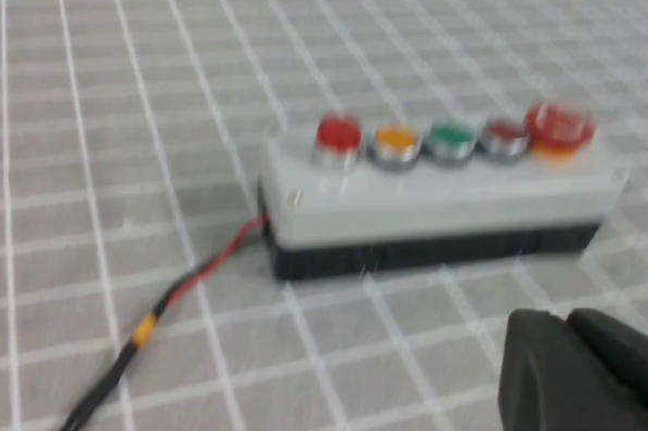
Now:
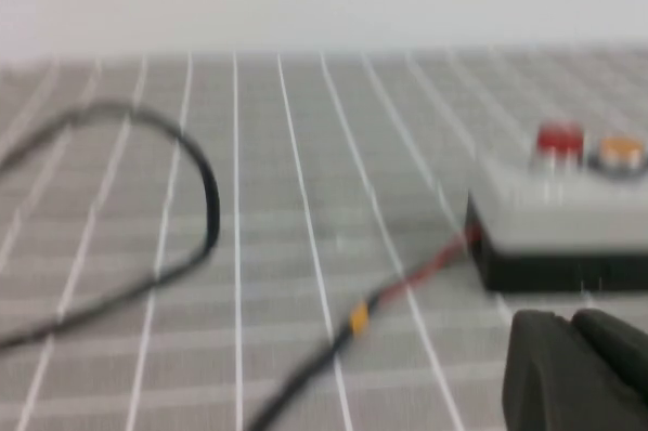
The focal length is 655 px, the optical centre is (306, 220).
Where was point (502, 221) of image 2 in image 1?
[285, 221]
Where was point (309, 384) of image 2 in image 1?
[92, 417]
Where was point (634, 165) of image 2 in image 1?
[407, 158]
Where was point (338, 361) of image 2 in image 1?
[125, 380]
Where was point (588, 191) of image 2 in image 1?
[365, 187]
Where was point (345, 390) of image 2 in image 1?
[132, 414]
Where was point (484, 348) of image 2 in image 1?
[272, 347]
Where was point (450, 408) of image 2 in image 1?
[235, 423]
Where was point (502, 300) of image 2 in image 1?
[291, 289]
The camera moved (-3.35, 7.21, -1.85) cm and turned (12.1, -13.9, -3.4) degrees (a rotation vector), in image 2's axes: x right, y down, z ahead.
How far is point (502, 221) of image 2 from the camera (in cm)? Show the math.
In image 1: (285, 221)
Lens distortion: small
Corrected for the turn = (285, 221) rotated by (-12.1, 13.9, 3.4) degrees = (444, 367)
Parallax in y = 367 - 221 = 146 px
Pixels from centre = 367 - 220 = 147 px
Depth = (focal length * move down - pixels from centre * move ahead) / parallax = (655 * 7.21 - 147 * (-1.85)) / 146 = (4722.55 - (-271.95)) / 146 = 4994.5 / 146 = 34.2 cm
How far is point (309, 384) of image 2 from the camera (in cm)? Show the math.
In image 1: (92, 417)
Lens distortion: small
Corrected for the turn = (92, 417) rotated by (-12.1, 13.9, 3.4) degrees = (232, 556)
Parallax in y = 556 - 384 = 172 px
Pixels from centre = 556 - 220 = 336 px
Depth = (focal length * move down - pixels from centre * move ahead) / parallax = (655 * 7.21 - 336 * (-1.85)) / 172 = (4722.55 - (-621.6)) / 172 = 5344.15 / 172 = 31.1 cm
